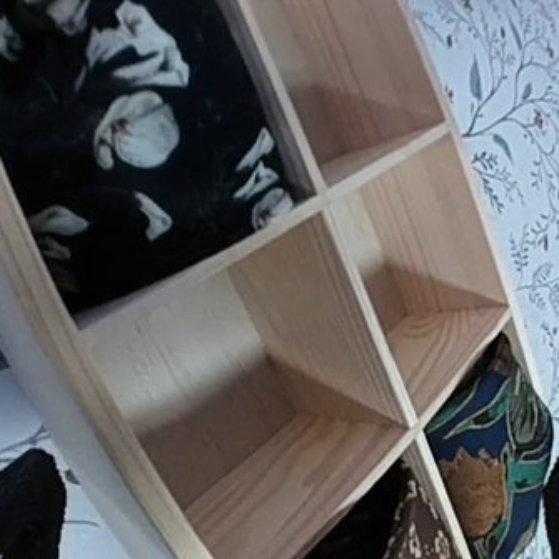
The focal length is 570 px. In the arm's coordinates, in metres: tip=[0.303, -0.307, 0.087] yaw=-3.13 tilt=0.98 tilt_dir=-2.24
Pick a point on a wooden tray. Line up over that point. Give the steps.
Wooden tray: at (226, 406)
Where the gripper would land: (113, 430)
Offset right in the picture: about 0.038 m
Offset up in the picture: about 0.007 m
Picture right, in the arm's axes = (cos(yaw), sin(yaw)) = (cos(-3.13), sin(-3.13)) = (-1.000, -0.012)
Picture up, in the arm's axes = (-sin(yaw), cos(yaw)) = (0.012, -1.000)
Move = offset right * picture right + offset up * picture up = 0.038 * (-1.000, -0.012) + 0.007 * (0.012, -1.000) = (-0.038, -0.007) m
Goal = tip + move = (0.303, -0.307) + (-0.038, -0.007) = (0.265, -0.314) m
Distance to move = sqrt((-0.038)^2 + (-0.007)^2) = 0.039 m
Lined up already (within 0.02 m)? 0.039 >= 0.02, so no
